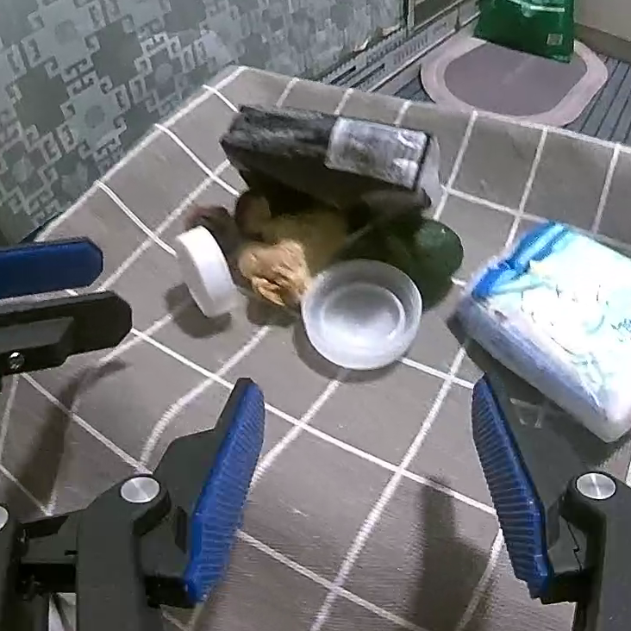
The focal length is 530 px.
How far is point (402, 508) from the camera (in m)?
0.13
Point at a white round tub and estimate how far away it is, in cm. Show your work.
Position in the image: (208, 279)
Endpoints: (188, 230), (223, 314)
Apparent size = sqrt((223 - 188)**2 + (314 - 230)**2) = 91 px
Physical size ~ 3.1 cm
Distance = focal length * physical size / apparent size = 530 * 3.1 / 91 = 18.1 cm
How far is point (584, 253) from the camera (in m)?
0.17
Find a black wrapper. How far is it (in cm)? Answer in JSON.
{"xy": [333, 162], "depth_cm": 17.3}
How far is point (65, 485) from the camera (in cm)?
14.2
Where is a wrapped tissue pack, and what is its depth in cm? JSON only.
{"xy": [584, 327], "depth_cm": 15.1}
